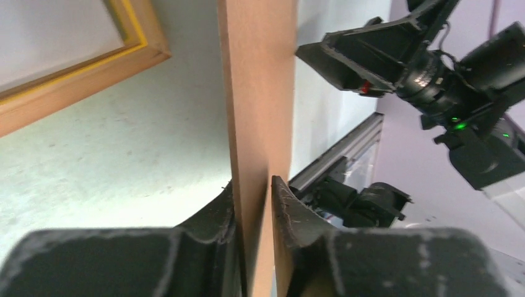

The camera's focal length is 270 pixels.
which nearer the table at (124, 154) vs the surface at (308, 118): The table at (124, 154)
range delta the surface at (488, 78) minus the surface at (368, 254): 242 mm
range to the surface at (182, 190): 272 mm
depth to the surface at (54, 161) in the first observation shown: 180 mm
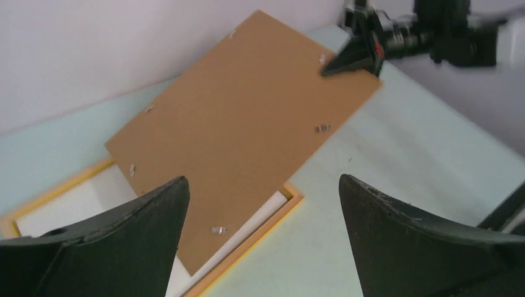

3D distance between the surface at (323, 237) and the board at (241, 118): 265 mm
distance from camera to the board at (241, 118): 436 mm
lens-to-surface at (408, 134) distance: 642 mm
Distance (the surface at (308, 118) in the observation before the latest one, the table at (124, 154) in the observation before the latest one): 275 mm
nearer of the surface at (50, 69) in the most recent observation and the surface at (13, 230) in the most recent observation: The surface at (13, 230) in the most recent observation
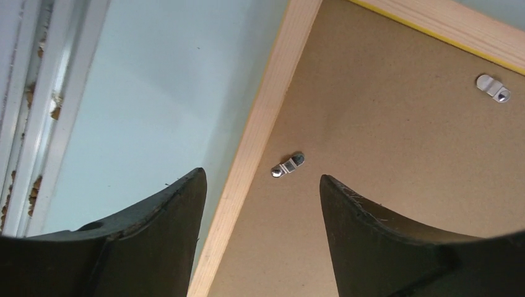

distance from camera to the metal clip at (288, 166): 173 mm
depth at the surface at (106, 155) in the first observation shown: 205 mm
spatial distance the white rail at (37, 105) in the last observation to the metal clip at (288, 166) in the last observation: 176 mm
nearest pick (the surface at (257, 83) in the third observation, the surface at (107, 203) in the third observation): The surface at (257, 83) in the third observation
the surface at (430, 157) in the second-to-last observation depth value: 605 mm
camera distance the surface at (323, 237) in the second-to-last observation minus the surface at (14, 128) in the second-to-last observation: -101 mm
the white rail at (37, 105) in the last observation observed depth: 180 mm
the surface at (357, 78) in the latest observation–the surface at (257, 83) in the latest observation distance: 57 mm
